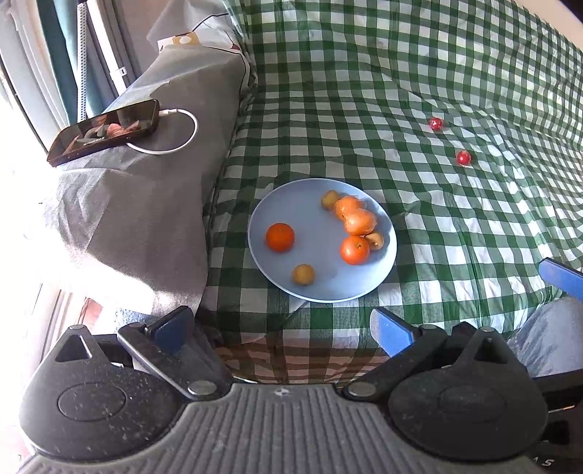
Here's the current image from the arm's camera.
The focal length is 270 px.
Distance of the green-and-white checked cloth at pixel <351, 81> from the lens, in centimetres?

59 centimetres

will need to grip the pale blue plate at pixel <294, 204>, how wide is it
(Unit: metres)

0.20 metres

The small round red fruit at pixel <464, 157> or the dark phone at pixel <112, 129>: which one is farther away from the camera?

The small round red fruit

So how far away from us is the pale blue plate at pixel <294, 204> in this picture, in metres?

0.40 metres

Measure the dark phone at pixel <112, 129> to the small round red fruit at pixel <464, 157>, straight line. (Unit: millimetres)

623 millimetres

